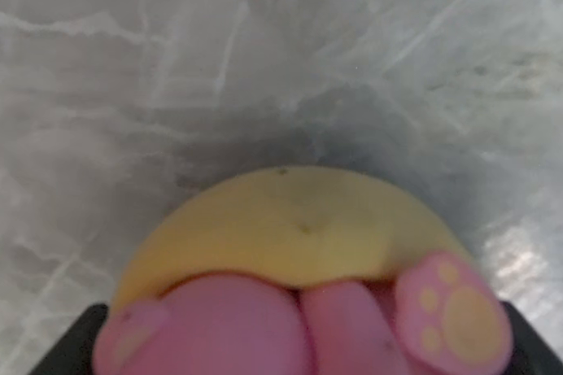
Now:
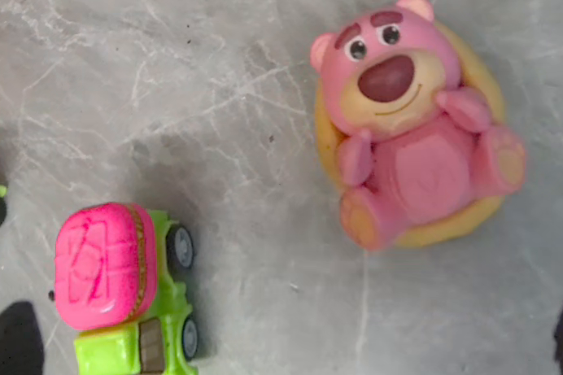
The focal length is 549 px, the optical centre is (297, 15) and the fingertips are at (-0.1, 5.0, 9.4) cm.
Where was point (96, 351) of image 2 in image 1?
out of view
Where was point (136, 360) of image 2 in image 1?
out of view
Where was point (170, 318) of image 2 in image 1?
out of view
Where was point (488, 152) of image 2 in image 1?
[418, 355]
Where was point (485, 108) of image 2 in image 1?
[367, 311]
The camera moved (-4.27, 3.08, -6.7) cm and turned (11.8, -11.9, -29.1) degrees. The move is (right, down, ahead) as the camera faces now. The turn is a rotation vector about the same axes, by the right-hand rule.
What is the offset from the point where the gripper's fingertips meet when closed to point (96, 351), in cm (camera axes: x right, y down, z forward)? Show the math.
Same point in image 1: out of view, so can't triangulate
Depth ≈ 14.8 cm
Right of the camera ≈ -5.4 cm
Down from the camera ≈ 8.5 cm
From the fingertips = (right, down, depth) - fingertips = (-5.4, 8.5, 14.8) - (-0.1, 5.0, 9.4) = (-5.3, 3.5, 5.4) cm
Between the fingers? no
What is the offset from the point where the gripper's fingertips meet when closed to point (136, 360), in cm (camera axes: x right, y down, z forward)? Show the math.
Same point in image 1: out of view, so can't triangulate
Depth ≈ 14.6 cm
Right of the camera ≈ -4.3 cm
Down from the camera ≈ 8.6 cm
From the fingertips = (right, down, depth) - fingertips = (-4.3, 8.6, 14.6) - (-0.1, 5.0, 9.4) = (-4.2, 3.6, 5.2) cm
Between the fingers? no
